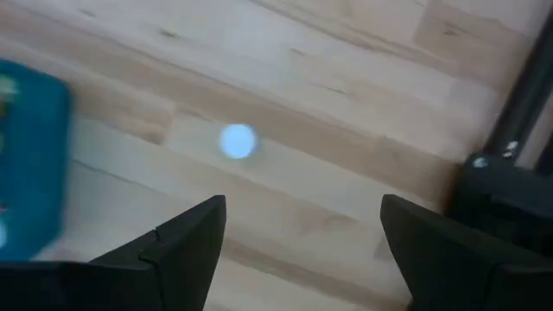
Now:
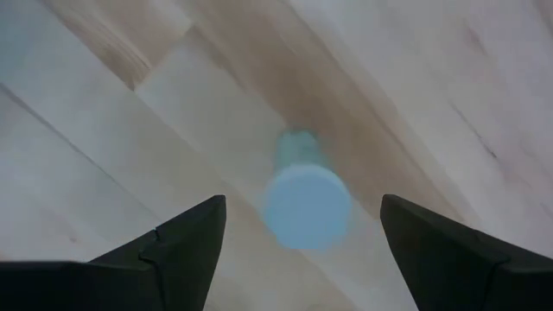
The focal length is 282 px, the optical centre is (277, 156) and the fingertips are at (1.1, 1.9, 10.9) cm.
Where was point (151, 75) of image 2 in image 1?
[168, 135]
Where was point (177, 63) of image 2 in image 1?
[177, 124]
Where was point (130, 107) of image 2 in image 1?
[166, 155]
